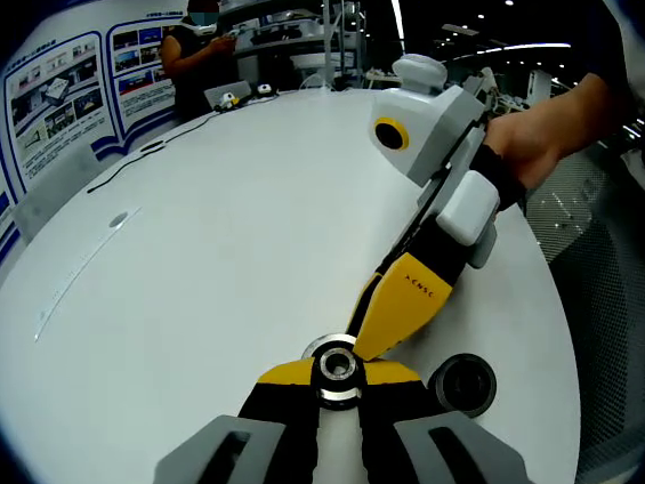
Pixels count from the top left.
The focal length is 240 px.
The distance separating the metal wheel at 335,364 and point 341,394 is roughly 2.0 cm.
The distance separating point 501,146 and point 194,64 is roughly 152.8 cm.
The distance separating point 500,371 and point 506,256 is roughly 12.4 cm.
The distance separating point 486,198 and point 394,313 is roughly 6.7 cm.
